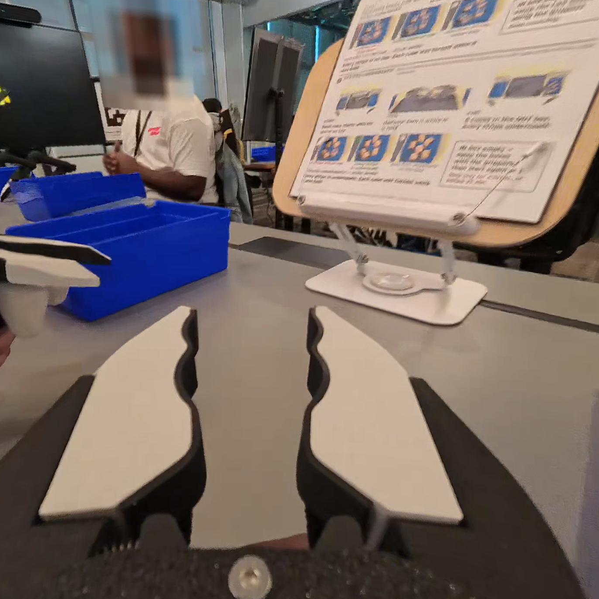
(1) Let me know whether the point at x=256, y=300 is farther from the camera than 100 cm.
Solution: Nope.
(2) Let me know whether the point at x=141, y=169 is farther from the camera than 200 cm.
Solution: Nope.
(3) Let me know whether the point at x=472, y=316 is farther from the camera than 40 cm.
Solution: Yep.
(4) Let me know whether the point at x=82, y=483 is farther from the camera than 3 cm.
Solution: Yep.
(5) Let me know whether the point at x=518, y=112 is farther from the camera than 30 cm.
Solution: Yep.
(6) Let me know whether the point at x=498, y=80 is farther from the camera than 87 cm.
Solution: Nope.
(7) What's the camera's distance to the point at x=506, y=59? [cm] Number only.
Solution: 40.1
